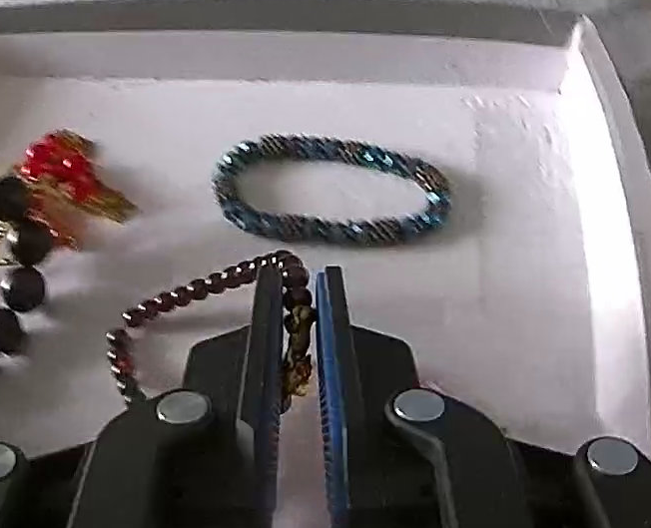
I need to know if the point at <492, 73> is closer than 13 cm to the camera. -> No
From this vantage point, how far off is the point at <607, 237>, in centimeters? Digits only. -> 15.7
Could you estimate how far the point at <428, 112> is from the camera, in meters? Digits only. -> 0.204
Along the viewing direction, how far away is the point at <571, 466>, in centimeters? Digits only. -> 7.5
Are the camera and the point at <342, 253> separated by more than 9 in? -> No
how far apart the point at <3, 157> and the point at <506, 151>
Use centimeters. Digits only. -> 18.5
